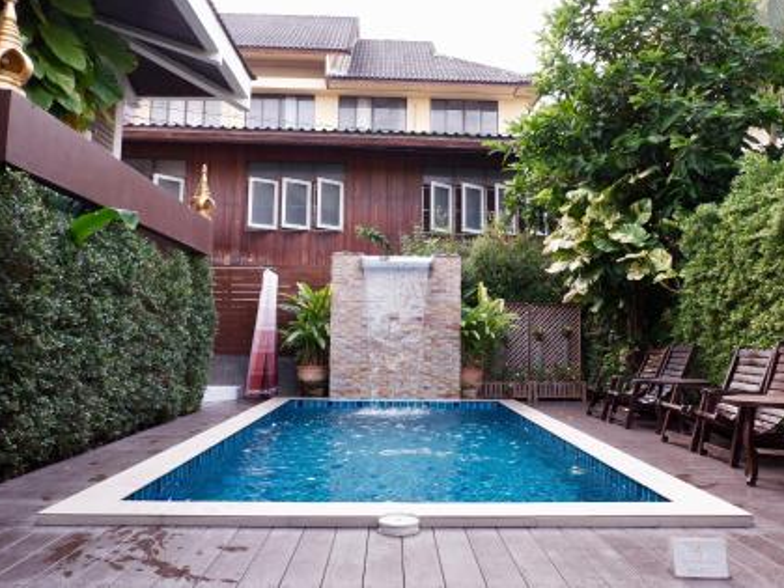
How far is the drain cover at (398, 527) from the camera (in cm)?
330.3
